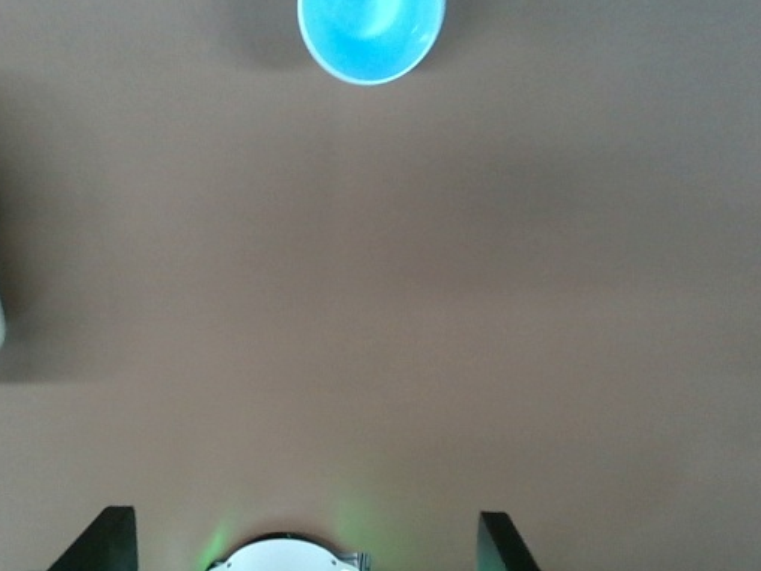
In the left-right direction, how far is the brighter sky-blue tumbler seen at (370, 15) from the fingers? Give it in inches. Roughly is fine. Right 1 in
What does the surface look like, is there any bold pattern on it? No, it is a plain brownish-grey with only soft shadows and no bold pattern.
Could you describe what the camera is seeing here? The view looks down on a mostly bare, brownish-grey surface with soft shadows across it. A bright blue, rounded cup or bowl is partly visible at the top edge, and a sliver of something pale shows at the left edge. Along the bottom are two dark gripper fingers with a white rounded part between them and a faint green glow nearby.
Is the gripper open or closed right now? It is open, with its two dark fingers spread well apart.
